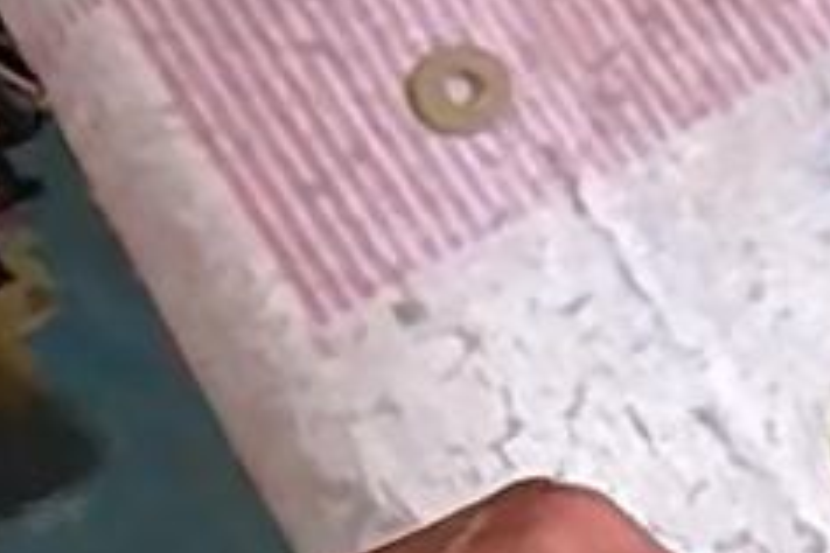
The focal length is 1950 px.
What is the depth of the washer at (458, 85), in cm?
44.0
